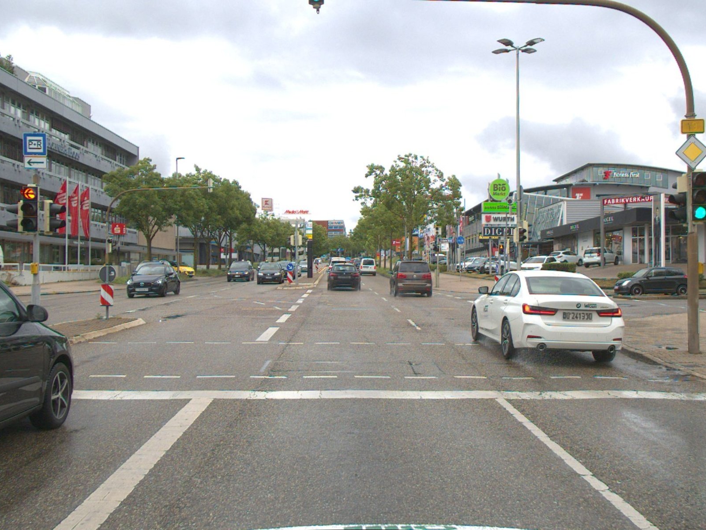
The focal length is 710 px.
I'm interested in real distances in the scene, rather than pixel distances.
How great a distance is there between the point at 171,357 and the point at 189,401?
3.54 meters

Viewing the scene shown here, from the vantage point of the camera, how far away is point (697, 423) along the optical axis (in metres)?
7.01

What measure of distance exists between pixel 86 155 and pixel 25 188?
13.1m

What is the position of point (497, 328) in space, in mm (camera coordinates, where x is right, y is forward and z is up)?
(2605, 12842, -1087)

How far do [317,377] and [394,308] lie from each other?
13808mm

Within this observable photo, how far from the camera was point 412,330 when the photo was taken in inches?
642

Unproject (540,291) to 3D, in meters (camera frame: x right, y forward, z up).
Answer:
(2.99, 11.30, -0.39)

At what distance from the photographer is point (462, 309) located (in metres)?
22.4

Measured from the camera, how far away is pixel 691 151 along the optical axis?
1227 cm

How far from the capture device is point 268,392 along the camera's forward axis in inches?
323

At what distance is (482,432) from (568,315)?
15.5 ft

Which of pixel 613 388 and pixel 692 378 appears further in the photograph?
pixel 692 378

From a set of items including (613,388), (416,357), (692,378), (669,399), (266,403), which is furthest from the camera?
(416,357)

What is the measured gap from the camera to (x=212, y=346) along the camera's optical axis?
12802 millimetres

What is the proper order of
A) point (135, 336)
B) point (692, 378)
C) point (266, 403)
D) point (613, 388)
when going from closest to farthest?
point (266, 403), point (613, 388), point (692, 378), point (135, 336)

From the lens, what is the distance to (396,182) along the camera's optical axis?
2249 inches

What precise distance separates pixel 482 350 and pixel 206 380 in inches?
218

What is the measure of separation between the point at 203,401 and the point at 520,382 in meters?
4.09

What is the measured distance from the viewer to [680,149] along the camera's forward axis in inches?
485

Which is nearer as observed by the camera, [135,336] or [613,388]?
[613,388]

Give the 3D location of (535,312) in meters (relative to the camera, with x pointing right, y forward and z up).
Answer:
(2.80, 10.87, -0.69)

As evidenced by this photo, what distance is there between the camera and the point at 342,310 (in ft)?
72.3

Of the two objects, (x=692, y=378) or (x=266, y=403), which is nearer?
(x=266, y=403)
